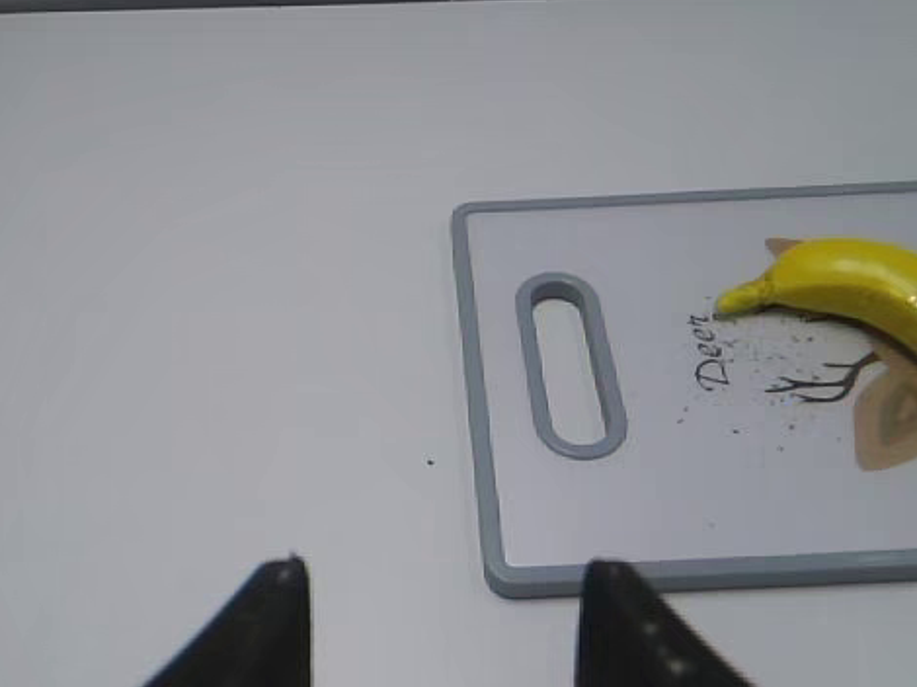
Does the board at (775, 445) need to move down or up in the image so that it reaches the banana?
Up.
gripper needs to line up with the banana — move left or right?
Right.
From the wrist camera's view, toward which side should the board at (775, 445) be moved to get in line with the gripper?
Left.
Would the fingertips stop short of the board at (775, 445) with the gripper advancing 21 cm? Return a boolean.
True
